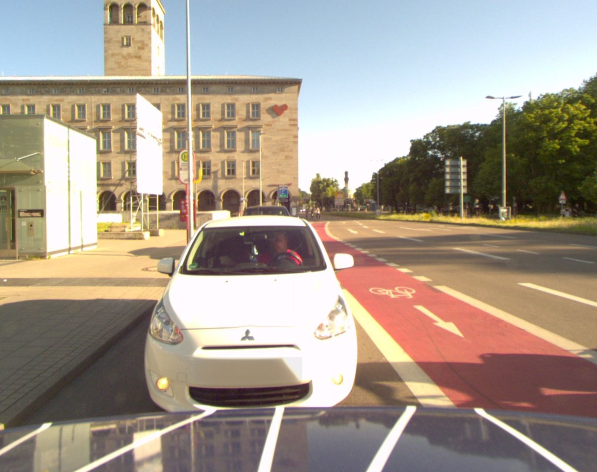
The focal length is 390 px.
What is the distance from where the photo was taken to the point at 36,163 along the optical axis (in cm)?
1077

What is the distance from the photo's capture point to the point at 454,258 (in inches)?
468

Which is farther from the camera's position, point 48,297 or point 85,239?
point 85,239

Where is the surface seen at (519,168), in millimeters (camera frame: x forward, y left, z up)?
(53293, -29480, 9217)

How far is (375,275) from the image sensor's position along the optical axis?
30.7 feet

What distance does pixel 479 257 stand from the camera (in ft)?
39.0

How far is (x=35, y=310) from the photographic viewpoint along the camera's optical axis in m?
6.07

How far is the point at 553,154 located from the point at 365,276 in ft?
178

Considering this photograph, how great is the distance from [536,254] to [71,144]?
15.3 metres

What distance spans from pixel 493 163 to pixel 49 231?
5717 centimetres

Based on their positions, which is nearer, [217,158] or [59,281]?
[59,281]

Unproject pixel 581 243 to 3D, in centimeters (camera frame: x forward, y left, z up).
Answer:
(1478, -1028, -23)

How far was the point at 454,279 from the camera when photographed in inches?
347

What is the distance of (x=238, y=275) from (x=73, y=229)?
412 inches

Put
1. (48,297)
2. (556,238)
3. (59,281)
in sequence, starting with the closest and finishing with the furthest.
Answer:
(48,297) → (59,281) → (556,238)

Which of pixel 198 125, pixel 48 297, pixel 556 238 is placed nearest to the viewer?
pixel 48 297

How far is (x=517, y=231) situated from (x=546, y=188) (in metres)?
43.5

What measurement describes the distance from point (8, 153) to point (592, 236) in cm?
2151

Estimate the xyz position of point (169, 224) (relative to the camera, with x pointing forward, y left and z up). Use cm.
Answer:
(2759, 938, 88)

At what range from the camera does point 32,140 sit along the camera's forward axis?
1073 centimetres

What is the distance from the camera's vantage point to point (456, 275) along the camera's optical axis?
30.5 ft

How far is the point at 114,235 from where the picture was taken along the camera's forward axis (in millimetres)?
18163

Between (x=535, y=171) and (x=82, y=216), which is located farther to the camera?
(x=535, y=171)
